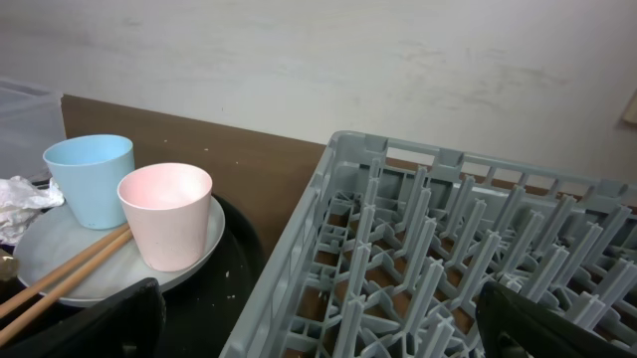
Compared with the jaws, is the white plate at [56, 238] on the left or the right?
left

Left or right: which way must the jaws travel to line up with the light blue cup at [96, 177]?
left

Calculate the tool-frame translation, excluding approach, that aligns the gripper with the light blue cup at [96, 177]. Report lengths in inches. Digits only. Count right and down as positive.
(-8.4, 2.2)

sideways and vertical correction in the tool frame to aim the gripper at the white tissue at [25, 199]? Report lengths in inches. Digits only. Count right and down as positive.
(-11.5, 3.2)

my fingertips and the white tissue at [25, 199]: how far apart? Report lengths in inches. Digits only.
14.5

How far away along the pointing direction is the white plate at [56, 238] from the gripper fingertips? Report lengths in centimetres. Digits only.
19.6

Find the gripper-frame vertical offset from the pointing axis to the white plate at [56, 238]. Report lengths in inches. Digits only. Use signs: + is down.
4.7

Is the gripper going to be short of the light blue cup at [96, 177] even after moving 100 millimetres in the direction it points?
Yes.

